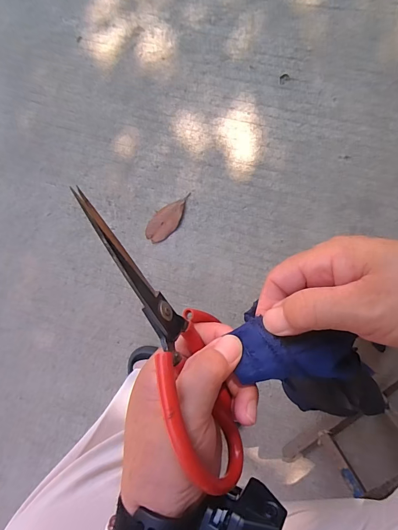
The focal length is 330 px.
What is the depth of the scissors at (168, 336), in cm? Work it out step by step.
Opposite edges: (80, 189), (199, 489)
Physical size across the view ≈ 19.3 cm
Apparent size = √((199 − 80)² + (489 − 189)²) = 323 px
Distance from the camera = focal length × physical size / apparent size = 330 × 19.3 / 323 = 19.7 cm
